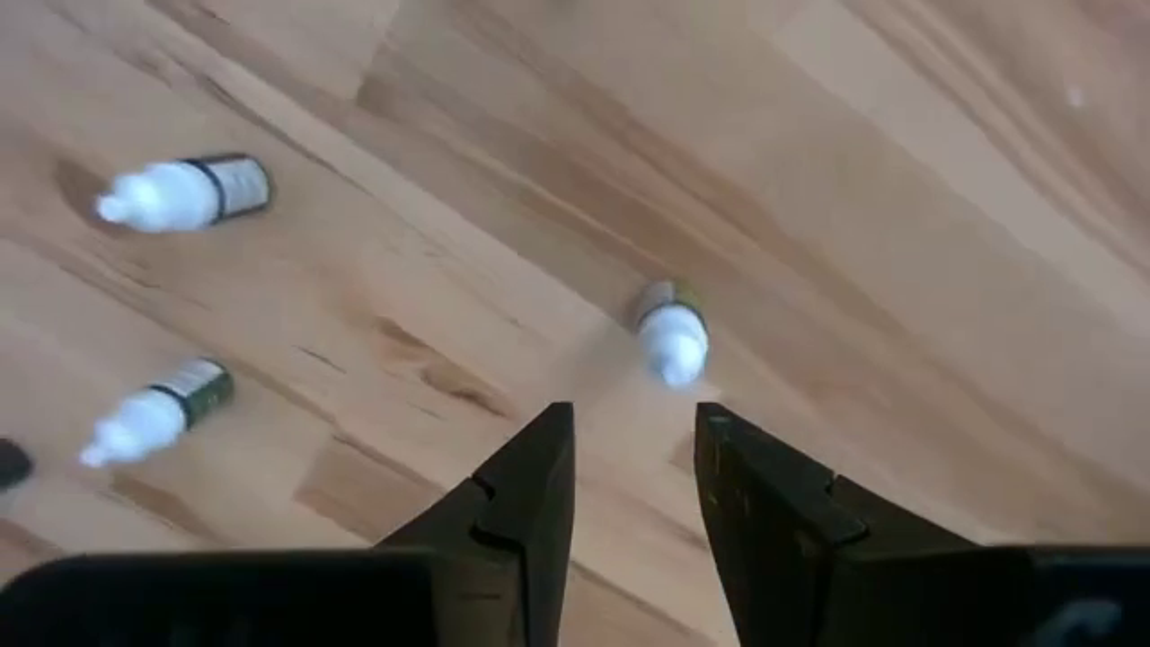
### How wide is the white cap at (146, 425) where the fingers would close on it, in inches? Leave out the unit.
0.6

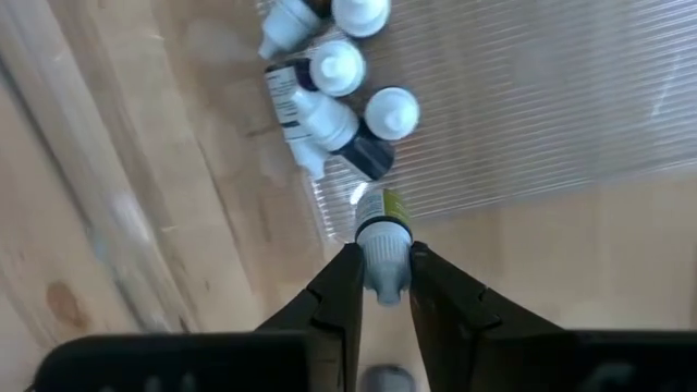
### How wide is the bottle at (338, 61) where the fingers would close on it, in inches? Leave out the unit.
0.7

